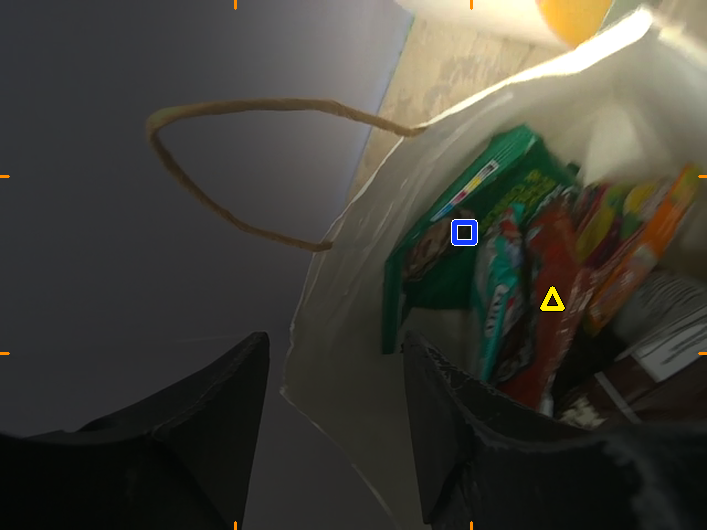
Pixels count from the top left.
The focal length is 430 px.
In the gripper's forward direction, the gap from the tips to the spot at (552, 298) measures 7.5 cm.
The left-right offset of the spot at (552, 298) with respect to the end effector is 12.3 cm to the right.
